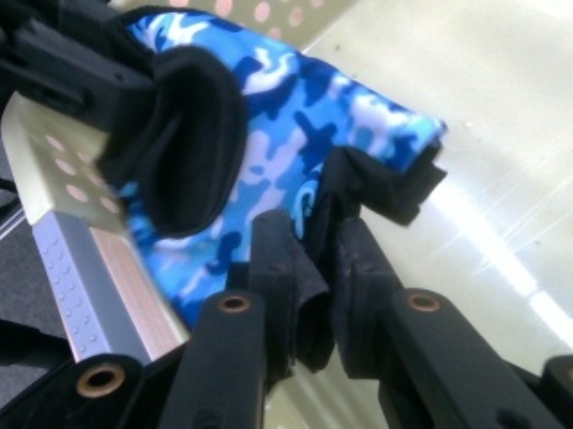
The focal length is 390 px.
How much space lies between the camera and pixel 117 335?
0.106 metres

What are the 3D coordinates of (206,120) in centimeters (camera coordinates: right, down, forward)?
(-2.1, -2.4, 10.0)

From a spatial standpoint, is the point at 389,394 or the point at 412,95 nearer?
the point at 389,394

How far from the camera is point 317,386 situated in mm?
150

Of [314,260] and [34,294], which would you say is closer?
[314,260]

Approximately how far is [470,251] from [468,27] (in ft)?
0.367

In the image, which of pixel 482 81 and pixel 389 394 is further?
pixel 482 81

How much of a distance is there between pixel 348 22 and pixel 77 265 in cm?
18.4

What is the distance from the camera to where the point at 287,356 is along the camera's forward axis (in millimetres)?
73

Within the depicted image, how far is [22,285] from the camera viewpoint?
3.421 ft

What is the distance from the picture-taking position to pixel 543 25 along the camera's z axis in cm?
18.1

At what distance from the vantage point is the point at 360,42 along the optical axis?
208mm

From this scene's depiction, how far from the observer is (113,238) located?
142 millimetres

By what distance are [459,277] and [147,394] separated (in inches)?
5.24

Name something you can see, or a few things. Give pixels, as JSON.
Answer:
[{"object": "glove", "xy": [310, 295]}]

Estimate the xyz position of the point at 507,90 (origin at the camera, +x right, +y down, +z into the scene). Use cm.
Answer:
(9.8, -5.5, 17.6)

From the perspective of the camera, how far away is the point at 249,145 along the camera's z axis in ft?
0.324
